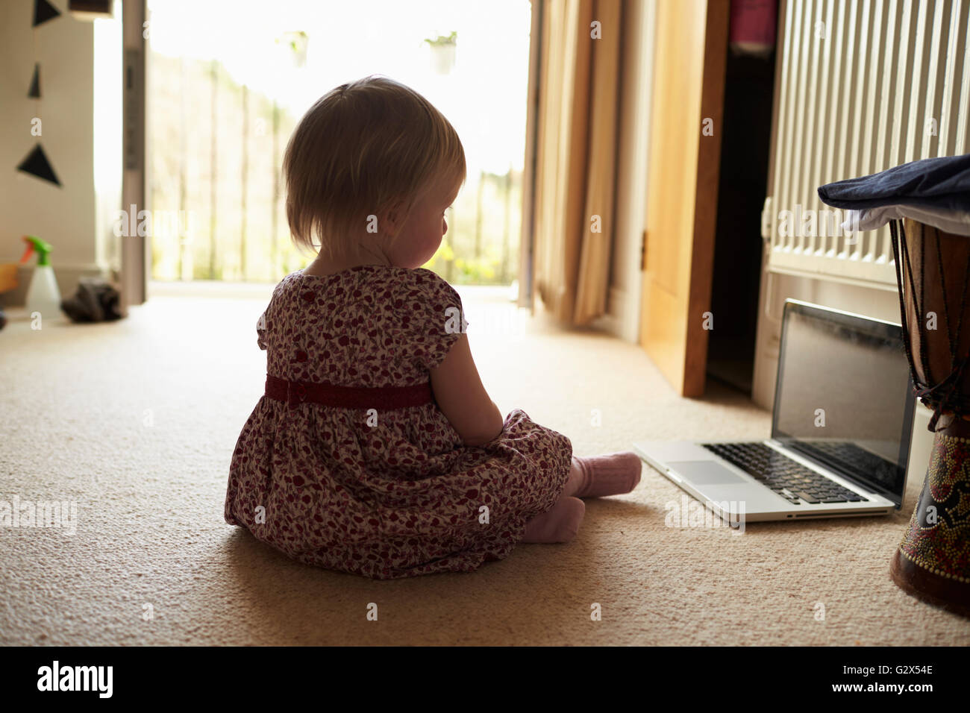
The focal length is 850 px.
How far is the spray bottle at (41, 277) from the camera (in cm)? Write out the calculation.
Edge pixels: (36, 236), (44, 319)
Physical span ≈ 27.9 cm
Span in the image = √((44 - 36)² + (319 - 236)²) = 83 px
Distance = focal length × physical span / span in the image = 850 × 27.9 / 83 = 285.7 cm
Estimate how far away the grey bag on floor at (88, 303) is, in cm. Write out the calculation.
Edge pixels: (61, 304), (121, 304)
Physical span ≈ 19.8 cm
Span in the image = 121 - 61 = 60 px
Distance = focal length × physical span / span in the image = 850 × 19.8 / 60 = 280.5 cm
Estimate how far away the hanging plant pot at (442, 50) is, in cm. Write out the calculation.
Edge pixels: (441, 34), (441, 74)
Physical span ≈ 16.5 cm
Span in the image = 74 - 34 = 40 px
Distance = focal length × physical span / span in the image = 850 × 16.5 / 40 = 350.6 cm
